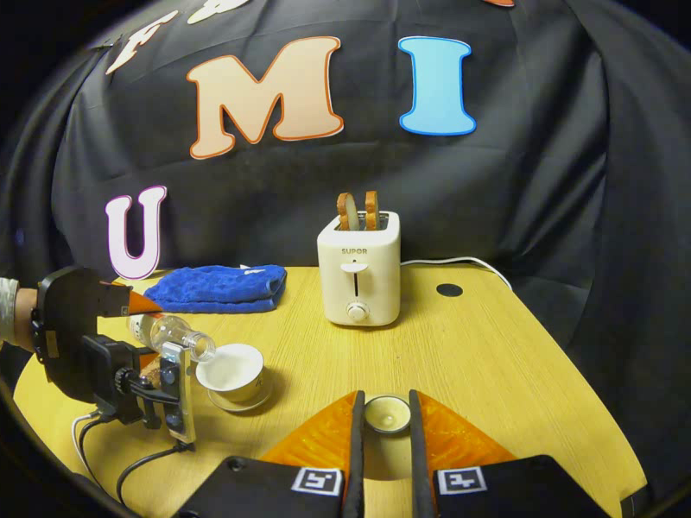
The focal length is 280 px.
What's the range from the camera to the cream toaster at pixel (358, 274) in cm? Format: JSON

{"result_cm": 39.8}

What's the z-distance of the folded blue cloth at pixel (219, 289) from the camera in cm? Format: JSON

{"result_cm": 55.6}

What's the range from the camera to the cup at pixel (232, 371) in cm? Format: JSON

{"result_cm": 28.5}

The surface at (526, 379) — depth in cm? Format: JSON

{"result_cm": 26.8}

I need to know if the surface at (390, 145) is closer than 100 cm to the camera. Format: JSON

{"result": true}

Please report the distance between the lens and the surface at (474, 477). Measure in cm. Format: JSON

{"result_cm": 5.3}

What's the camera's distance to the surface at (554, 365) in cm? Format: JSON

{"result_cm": 27.7}

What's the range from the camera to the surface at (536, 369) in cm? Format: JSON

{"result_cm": 28.0}

